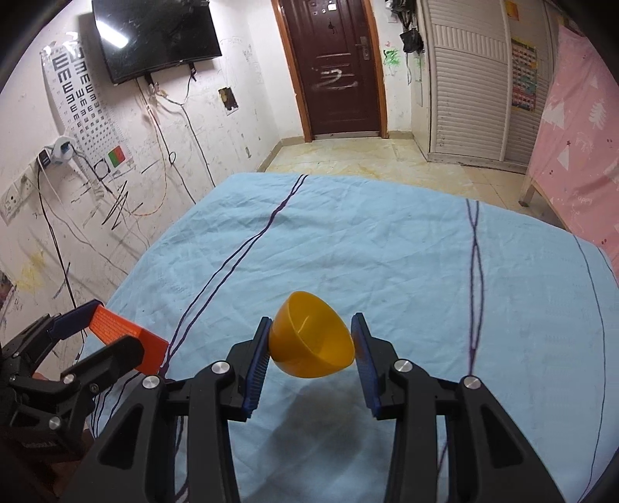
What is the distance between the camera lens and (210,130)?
1238 mm

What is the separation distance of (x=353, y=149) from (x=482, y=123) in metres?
1.255

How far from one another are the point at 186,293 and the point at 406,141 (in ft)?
8.278

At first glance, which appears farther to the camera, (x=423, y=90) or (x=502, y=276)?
(x=423, y=90)

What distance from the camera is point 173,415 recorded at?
0.206 feet

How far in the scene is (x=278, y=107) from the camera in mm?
2116

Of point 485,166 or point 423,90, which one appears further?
point 485,166

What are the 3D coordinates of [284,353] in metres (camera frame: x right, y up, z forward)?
(-0.011, -0.037, 0.093)

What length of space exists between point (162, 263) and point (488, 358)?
31.0cm

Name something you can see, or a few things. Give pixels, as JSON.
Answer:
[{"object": "yellow bowl", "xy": [311, 344]}]

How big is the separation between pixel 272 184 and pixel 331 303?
193 millimetres

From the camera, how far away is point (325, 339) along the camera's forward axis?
4.15 inches

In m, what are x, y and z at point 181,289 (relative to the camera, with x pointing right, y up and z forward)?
(-0.121, -0.024, 0.198)

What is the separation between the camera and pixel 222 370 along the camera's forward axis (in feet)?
0.244

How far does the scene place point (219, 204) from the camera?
277mm

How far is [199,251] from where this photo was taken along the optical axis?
9.04 inches

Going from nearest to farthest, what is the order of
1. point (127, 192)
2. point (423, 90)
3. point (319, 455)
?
1. point (319, 455)
2. point (127, 192)
3. point (423, 90)

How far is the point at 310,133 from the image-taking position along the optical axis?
7.571 ft
